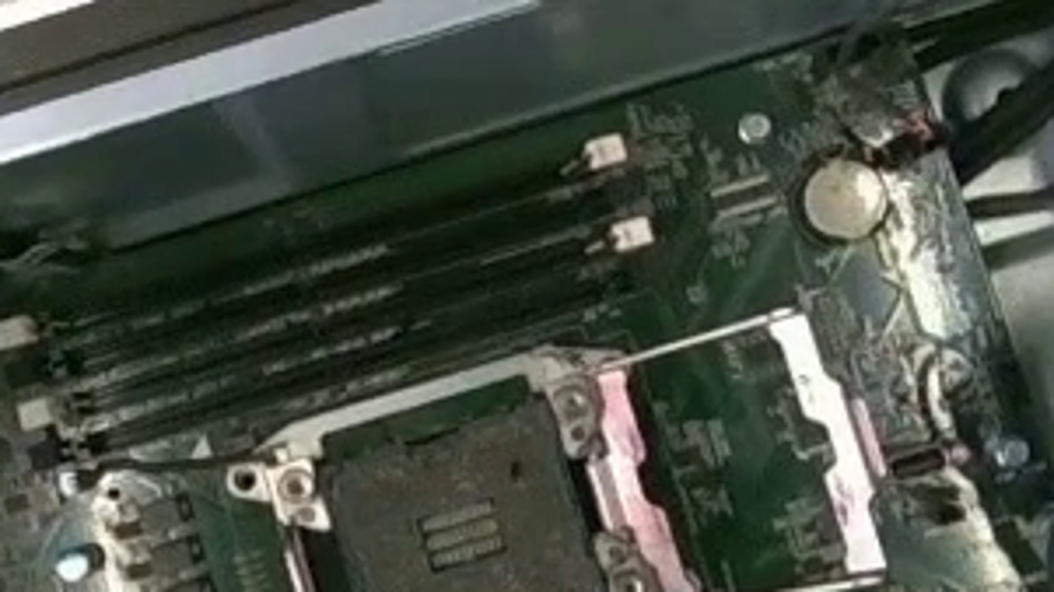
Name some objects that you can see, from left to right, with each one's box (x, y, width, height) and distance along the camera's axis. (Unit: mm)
black RAM slot: [63, 224, 543, 186], 343 mm
black RAM slot: [63, 168, 557, 203], 344 mm
black RAM slot: [74, 259, 546, 196], 341 mm

